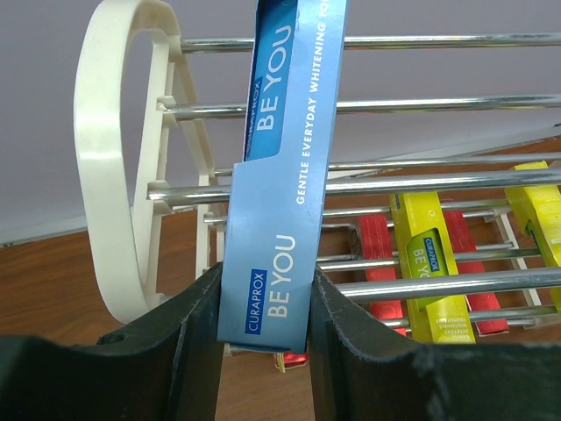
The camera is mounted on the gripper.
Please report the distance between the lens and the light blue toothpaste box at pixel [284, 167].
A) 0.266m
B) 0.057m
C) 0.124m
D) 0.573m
C
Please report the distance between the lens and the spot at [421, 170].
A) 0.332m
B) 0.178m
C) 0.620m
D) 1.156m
C
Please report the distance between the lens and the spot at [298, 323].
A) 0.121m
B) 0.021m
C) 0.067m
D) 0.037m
A
